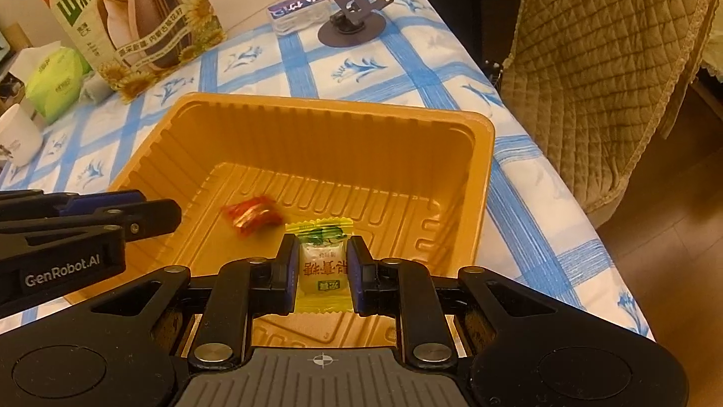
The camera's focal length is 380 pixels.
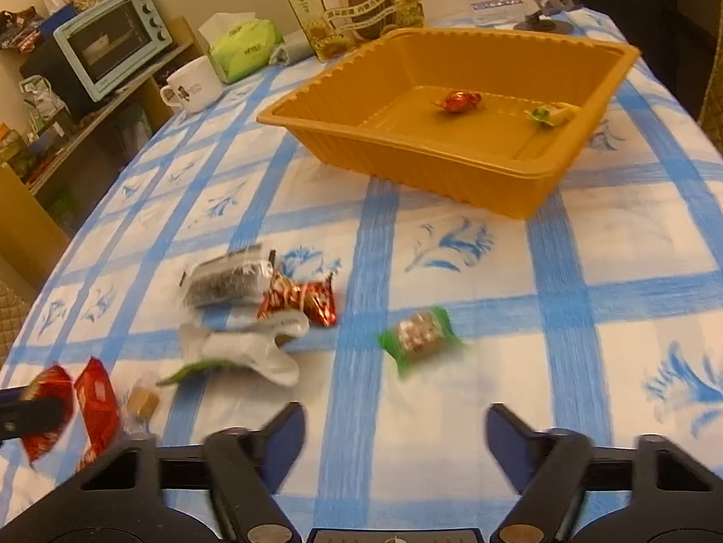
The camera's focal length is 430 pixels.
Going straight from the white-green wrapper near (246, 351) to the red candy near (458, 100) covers 0.288 metres.
